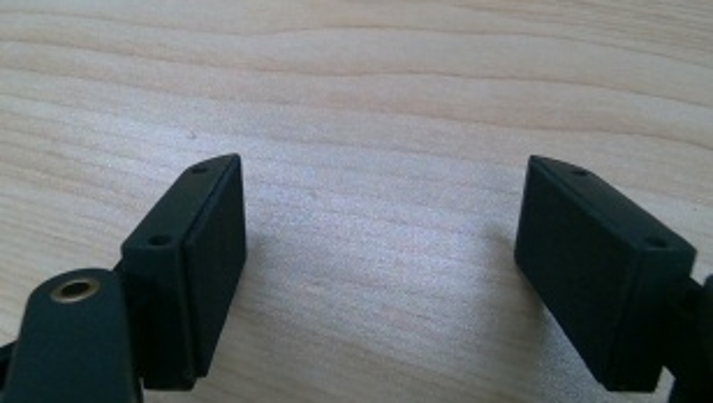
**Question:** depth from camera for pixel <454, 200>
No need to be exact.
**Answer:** 12 centimeters

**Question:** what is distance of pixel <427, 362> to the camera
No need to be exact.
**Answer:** 10 centimeters

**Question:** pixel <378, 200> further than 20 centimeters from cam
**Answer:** no

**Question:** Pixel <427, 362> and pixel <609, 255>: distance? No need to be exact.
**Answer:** 4 centimeters

